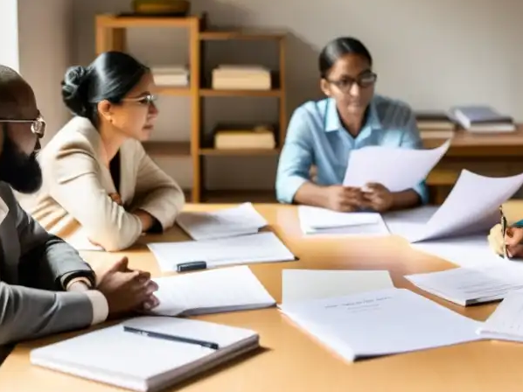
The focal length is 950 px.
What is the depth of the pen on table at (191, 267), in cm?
210.9
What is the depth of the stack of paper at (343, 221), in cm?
259.4
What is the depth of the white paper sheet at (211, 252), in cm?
224.6
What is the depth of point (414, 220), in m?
2.68
